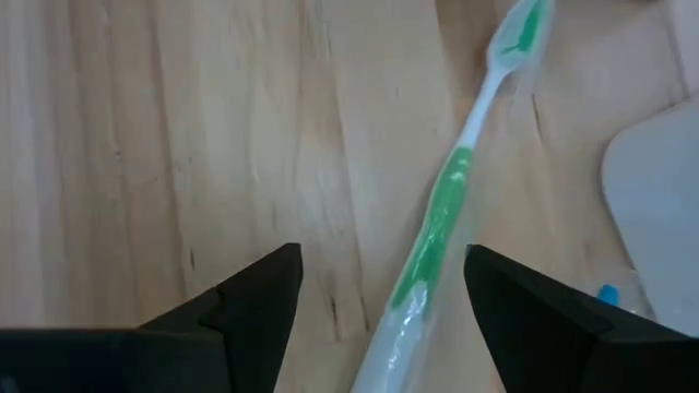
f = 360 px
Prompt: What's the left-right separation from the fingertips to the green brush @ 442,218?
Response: right by 2.2 centimeters

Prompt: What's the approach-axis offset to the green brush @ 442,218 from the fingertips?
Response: 1.5 centimeters

